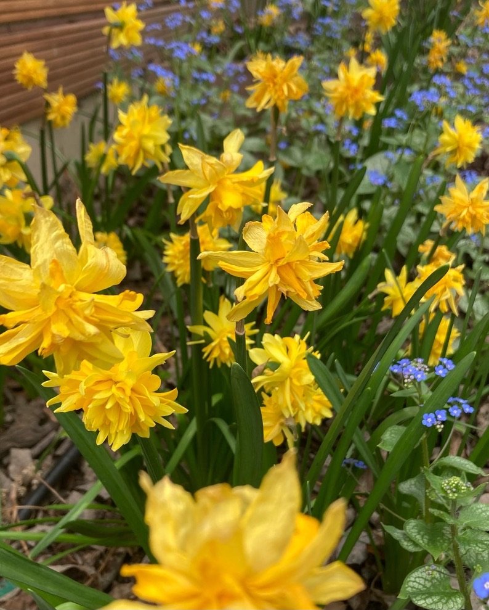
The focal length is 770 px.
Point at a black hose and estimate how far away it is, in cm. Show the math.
Position in the image: (50, 480)
Edges: (18, 519), (77, 449)
Size in the image = √((77 − 18)² + (519 − 449)²) = 92 px
Real size ≈ 7.6 cm
Depth = focal length × real size / size in the image = 770 × 7.6 / 92 = 63.6 cm
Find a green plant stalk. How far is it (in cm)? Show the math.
Position in the image: (196, 349)
Edges: (193, 216), (202, 480)
Size in the image = √((202 − 193)² + (480 − 216)²) = 264 px
Real size ≈ 18.6 cm
Depth = focal length × real size / size in the image = 770 × 18.6 / 264 = 54.3 cm
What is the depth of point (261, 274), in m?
0.40
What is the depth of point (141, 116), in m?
0.59
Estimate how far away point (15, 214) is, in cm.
66.3
